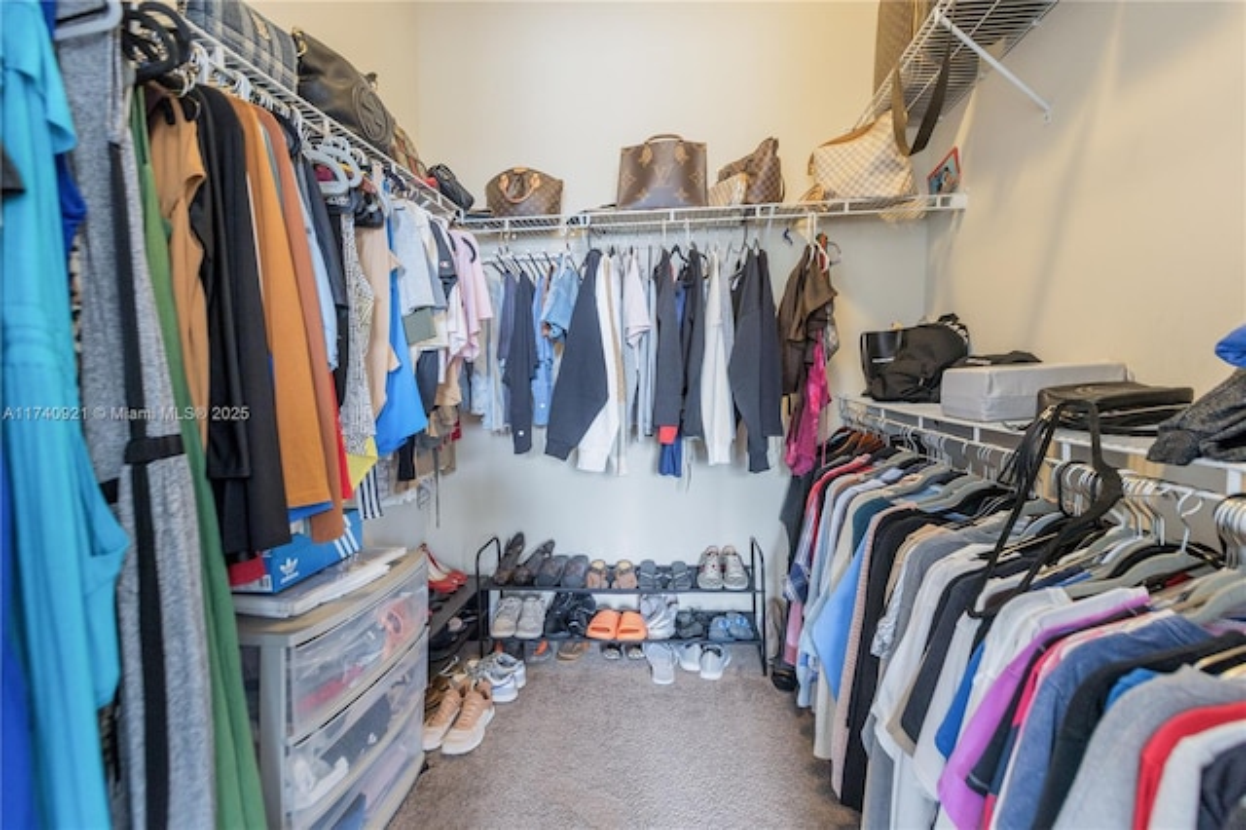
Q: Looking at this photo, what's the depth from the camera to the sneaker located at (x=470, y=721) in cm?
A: ~166 centimeters
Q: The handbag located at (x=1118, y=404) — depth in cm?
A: ~99 centimeters
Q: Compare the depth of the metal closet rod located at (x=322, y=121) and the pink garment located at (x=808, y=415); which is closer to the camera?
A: the metal closet rod
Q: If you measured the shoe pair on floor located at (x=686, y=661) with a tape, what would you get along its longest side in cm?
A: ~29 centimeters
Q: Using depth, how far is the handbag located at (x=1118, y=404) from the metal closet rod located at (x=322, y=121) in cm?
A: ~182 centimeters
